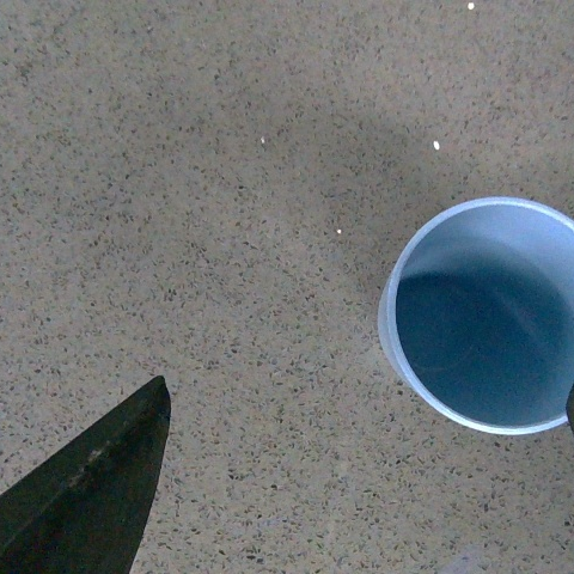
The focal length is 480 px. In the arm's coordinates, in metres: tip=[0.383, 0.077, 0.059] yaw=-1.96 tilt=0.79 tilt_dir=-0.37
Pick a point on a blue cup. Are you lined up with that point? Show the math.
Blue cup: pixel (501, 307)
Spot straight below the gripper: (335, 411)
Offset right in the picture ~ 0.083 m
Offset up in the picture ~ 0.051 m
Picture right, in the arm's axes = (cos(yaw), sin(yaw)) = (cos(-1.96), sin(-1.96)) = (-0.379, -0.925)
Picture up, in the arm's axes = (-sin(yaw), cos(yaw)) = (0.925, -0.379)
Move = offset right * picture right + offset up * picture up = 0.083 * (-0.379, -0.925) + 0.051 * (0.925, -0.379) = (0.016, -0.096) m
Target = tip + move = (0.383, 0.077) + (0.016, -0.096) = (0.399, -0.019) m
Length of the move = sqrt(0.016**2 + (-0.096)**2) = 0.097 m
Lined up (within 0.02 m)? 0.097 >= 0.02, so no
